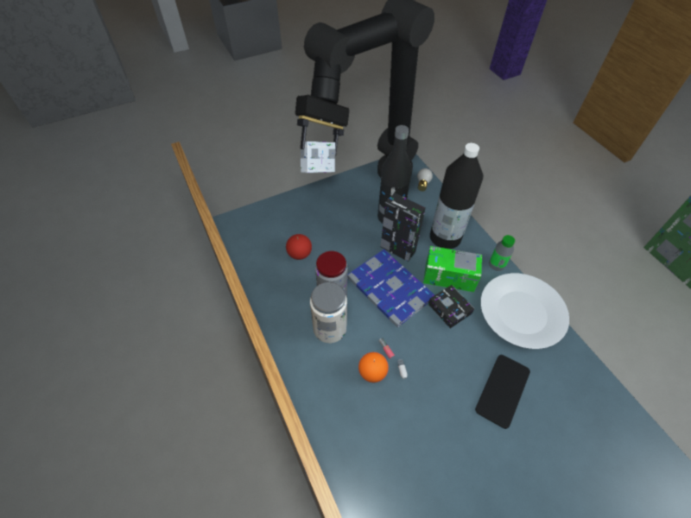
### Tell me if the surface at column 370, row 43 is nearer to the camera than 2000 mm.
yes

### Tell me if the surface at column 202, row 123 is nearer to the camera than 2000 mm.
no

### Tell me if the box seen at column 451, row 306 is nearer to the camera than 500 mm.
no

